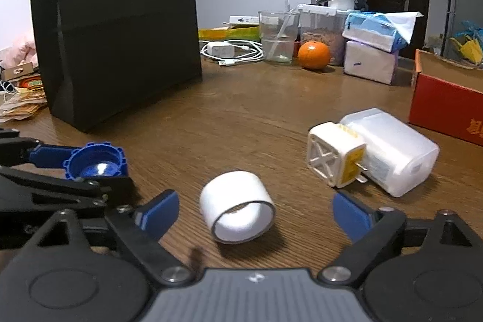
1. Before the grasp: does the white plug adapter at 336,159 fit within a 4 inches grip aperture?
yes
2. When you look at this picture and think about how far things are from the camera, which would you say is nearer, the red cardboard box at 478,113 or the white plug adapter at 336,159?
white plug adapter
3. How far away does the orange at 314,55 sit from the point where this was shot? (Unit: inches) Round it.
20
